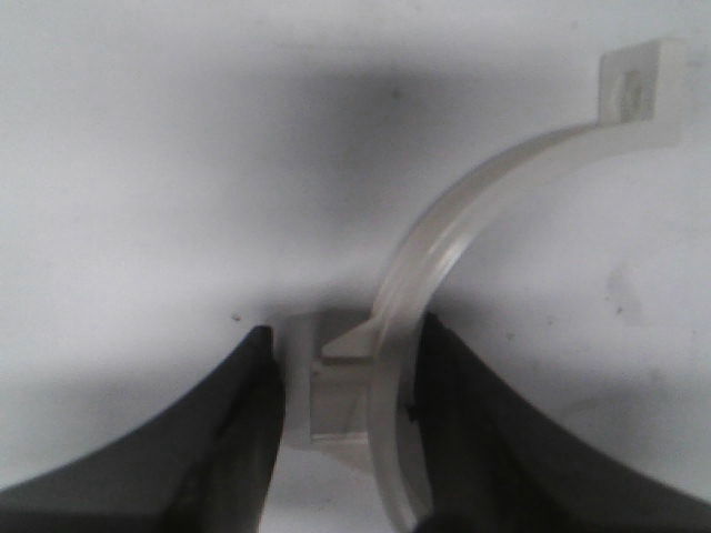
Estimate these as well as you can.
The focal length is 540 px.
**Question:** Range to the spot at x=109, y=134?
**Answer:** 5 inches, roughly.

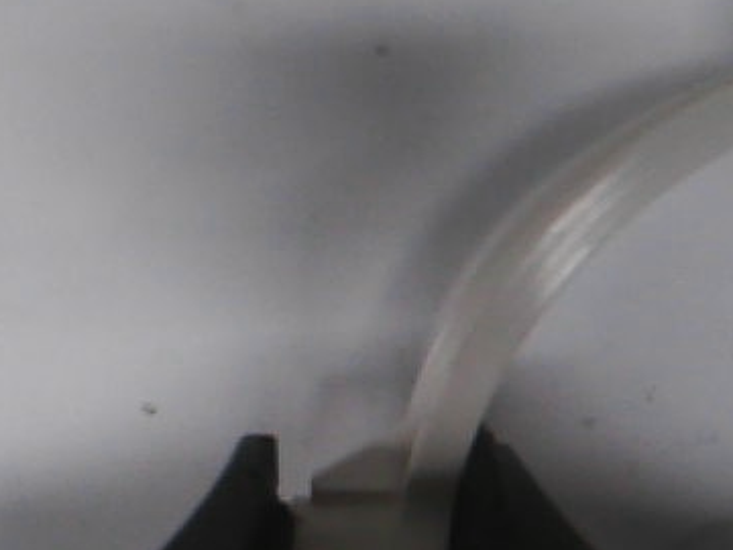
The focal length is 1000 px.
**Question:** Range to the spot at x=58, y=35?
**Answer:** 6 inches, roughly.

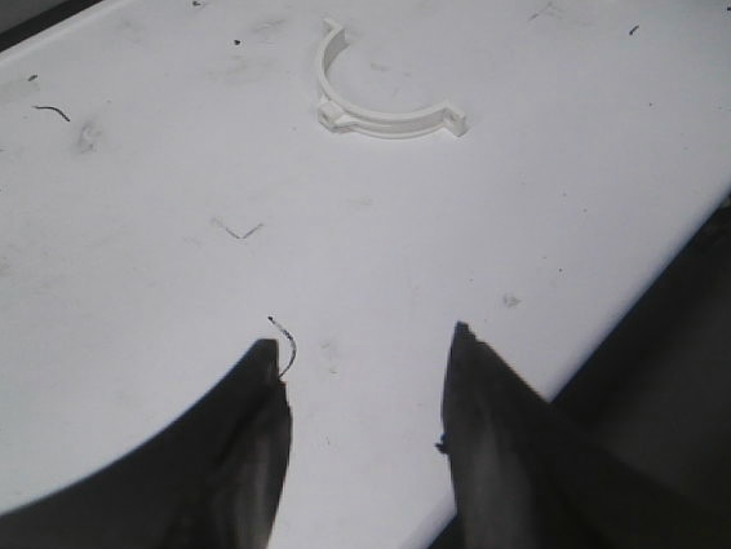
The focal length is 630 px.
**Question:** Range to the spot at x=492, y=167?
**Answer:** 18 inches, roughly.

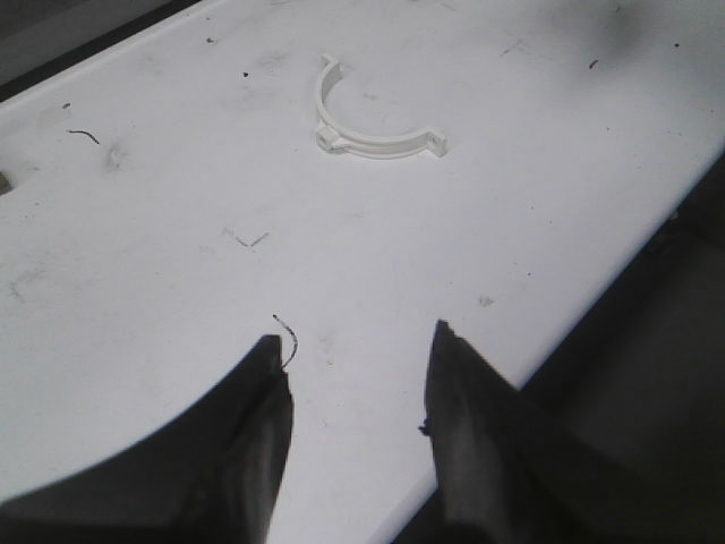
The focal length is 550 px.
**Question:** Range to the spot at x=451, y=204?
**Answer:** 17 inches, roughly.

